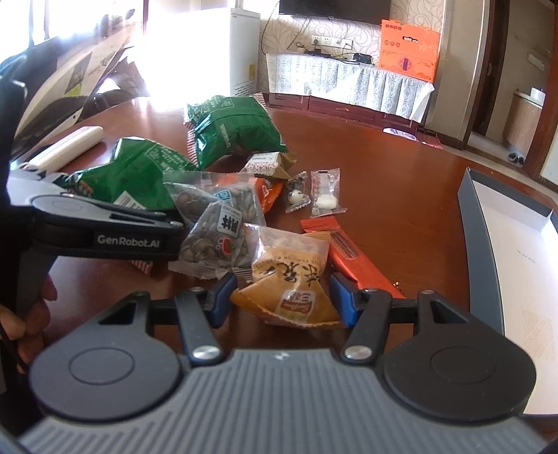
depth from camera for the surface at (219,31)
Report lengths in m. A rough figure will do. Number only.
1.5
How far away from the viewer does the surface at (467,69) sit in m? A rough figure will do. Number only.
1.5
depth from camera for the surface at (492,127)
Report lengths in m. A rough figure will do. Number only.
2.4
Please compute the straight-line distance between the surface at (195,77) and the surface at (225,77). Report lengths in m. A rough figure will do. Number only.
0.3
